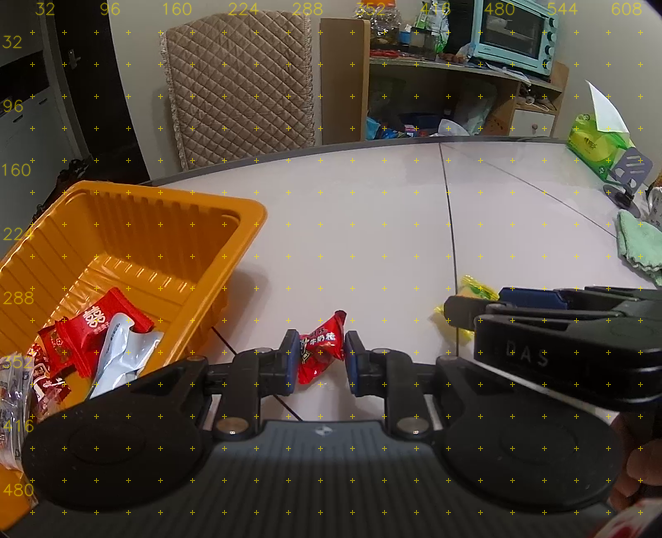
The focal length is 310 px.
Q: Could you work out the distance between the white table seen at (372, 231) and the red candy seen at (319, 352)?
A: 14.1 cm
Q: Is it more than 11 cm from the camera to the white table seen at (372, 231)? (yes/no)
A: yes
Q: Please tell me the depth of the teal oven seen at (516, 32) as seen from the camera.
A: 71.8 cm
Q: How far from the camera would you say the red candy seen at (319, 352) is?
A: 14.8 cm
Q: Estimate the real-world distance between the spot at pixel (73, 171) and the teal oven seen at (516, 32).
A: 304.4 cm
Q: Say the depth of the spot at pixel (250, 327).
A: 19.7 cm
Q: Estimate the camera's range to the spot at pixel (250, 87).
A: 77.6 cm
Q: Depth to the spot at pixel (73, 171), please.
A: 188.0 cm
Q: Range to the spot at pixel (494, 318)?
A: 11.7 cm
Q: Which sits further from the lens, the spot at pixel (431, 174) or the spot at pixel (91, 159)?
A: the spot at pixel (91, 159)
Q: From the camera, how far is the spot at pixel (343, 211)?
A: 28.2 cm
